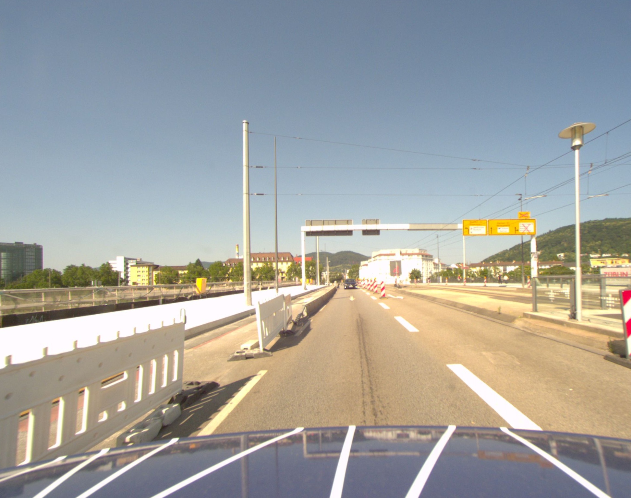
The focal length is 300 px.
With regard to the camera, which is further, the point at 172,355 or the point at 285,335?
the point at 285,335

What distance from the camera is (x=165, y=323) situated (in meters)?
10.8

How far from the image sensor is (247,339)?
843 cm

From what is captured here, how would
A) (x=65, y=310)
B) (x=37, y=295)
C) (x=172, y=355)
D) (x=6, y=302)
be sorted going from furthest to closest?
(x=65, y=310), (x=37, y=295), (x=6, y=302), (x=172, y=355)

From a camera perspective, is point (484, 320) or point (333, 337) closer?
point (333, 337)

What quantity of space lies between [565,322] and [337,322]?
22.3ft

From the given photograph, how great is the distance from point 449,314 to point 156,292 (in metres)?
15.3

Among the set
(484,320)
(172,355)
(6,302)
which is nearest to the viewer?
(172,355)

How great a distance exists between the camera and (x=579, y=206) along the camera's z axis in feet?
19.9

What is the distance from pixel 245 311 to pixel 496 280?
171ft

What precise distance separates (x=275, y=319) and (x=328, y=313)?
6.78 metres

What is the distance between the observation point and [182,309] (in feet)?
49.4

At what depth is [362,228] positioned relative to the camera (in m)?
35.9

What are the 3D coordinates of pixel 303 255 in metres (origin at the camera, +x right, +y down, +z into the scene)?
(-1.21, 0.88, 36.40)

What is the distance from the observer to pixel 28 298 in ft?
36.2

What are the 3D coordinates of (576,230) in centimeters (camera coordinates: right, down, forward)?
(583, -44, 595)

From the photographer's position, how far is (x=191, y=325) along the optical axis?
1016 cm

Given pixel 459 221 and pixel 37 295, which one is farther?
pixel 459 221

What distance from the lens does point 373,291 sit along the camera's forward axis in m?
29.5

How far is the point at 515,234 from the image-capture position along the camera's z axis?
33.7m

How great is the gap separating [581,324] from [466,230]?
31.4 m

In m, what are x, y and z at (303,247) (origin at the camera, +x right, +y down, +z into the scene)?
(-1.24, -0.15, 36.52)

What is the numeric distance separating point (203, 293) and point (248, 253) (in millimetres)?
7806
